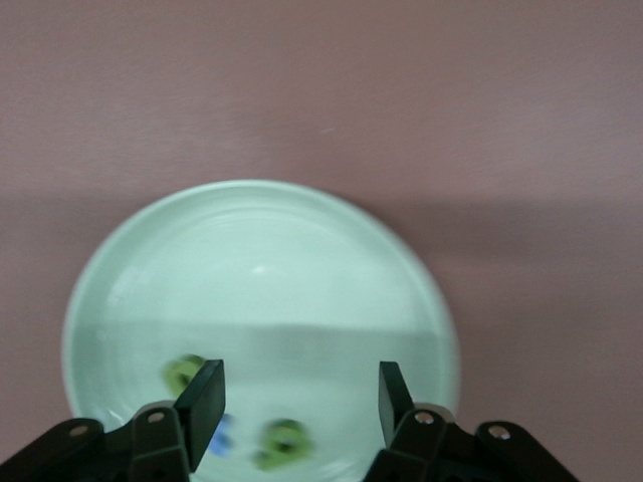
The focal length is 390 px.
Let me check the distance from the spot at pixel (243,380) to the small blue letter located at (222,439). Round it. 4 cm
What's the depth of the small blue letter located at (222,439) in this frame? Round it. 23 cm
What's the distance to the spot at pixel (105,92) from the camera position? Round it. 21 cm
